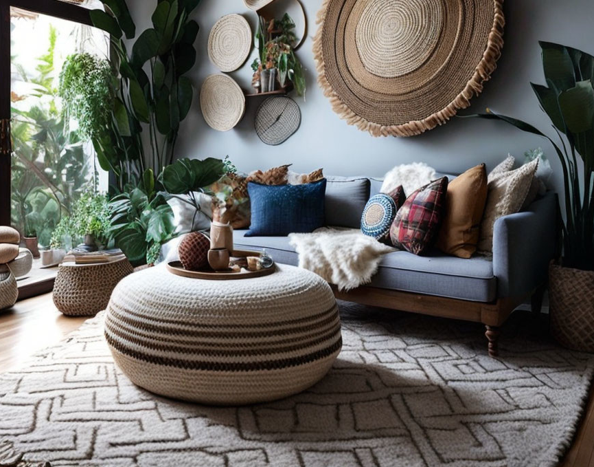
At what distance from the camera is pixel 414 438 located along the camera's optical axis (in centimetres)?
169

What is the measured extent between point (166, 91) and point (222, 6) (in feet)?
2.47

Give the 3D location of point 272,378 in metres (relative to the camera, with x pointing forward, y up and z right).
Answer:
(1.82, -0.48, -0.08)

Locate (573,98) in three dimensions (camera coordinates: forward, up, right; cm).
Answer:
(231, 57, 117)

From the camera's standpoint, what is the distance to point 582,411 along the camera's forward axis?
191 centimetres

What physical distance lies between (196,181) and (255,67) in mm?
958

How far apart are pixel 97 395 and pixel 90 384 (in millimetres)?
122

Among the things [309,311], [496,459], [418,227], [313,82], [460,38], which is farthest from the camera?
[313,82]

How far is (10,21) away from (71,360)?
227cm

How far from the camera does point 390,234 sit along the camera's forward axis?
2.81m

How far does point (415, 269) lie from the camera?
99.8 inches

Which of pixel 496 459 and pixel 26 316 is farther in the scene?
pixel 26 316

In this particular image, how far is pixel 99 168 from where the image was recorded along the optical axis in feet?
13.9

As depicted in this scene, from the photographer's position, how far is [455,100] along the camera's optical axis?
3.16 meters

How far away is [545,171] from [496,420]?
161 centimetres

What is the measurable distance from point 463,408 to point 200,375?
91 cm

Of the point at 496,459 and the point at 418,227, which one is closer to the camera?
the point at 496,459

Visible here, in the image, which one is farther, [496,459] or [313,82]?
[313,82]

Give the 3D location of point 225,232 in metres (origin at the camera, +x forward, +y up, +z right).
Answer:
(2.18, 0.01, -0.28)

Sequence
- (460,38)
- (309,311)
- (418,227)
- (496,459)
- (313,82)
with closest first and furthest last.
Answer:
1. (496,459)
2. (309,311)
3. (418,227)
4. (460,38)
5. (313,82)

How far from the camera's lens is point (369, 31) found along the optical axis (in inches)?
136

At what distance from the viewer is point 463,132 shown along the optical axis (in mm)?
3272

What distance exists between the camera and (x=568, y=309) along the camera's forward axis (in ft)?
8.35
